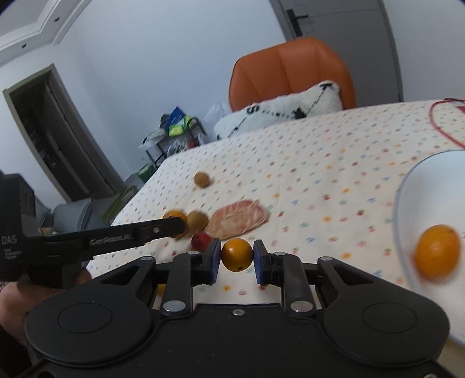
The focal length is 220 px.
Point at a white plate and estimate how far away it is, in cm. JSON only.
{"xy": [420, 203], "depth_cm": 14.6}
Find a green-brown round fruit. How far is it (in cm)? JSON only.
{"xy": [197, 219], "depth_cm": 26.9}
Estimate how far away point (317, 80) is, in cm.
71.5
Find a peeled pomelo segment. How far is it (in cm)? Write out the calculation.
Location: (231, 221)
Endpoints: (206, 232), (262, 207)
Size in the image = √((262 - 206)² + (232 - 207)²) = 61 px
Real size ≈ 7.3 cm
Depth = focal length × real size / size in the image = 220 × 7.3 / 61 = 26.3 cm
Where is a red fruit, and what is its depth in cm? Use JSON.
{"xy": [200, 240], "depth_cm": 24.0}
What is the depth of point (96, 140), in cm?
229.3
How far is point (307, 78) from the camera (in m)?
0.73
